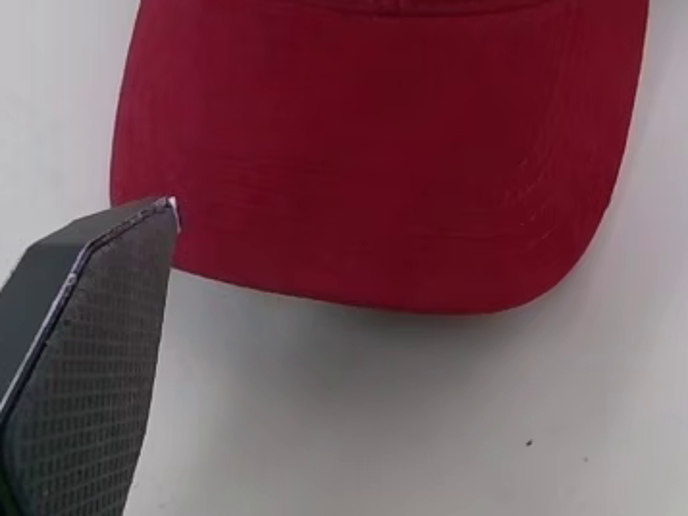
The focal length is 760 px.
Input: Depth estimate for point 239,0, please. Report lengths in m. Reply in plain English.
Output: The picture puts point 239,0 at a depth of 0.168 m.
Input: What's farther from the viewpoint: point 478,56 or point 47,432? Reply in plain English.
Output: Between point 478,56 and point 47,432, the object deeper in the scene is point 478,56.
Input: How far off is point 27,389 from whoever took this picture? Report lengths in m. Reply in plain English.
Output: In camera coordinates, point 27,389 has a depth of 0.062 m.
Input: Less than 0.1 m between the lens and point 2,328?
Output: yes
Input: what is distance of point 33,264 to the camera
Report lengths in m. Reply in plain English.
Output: From the lens, point 33,264 is about 0.074 m away.
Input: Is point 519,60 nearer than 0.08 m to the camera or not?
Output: no
